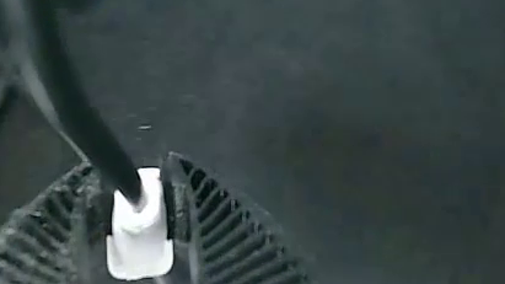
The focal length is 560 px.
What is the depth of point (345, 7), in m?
0.210
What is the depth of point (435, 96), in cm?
21.0
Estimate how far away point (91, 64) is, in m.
0.207
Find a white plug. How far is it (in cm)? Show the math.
Position in the image: (140, 251)
Endpoints: (112, 223), (166, 223)
Span in the image = 166 - 112 = 54 px
True span ~ 1.2 cm
Distance from the camera = focal length * true span / span in the image = 560 * 1.2 / 54 = 12.4 cm
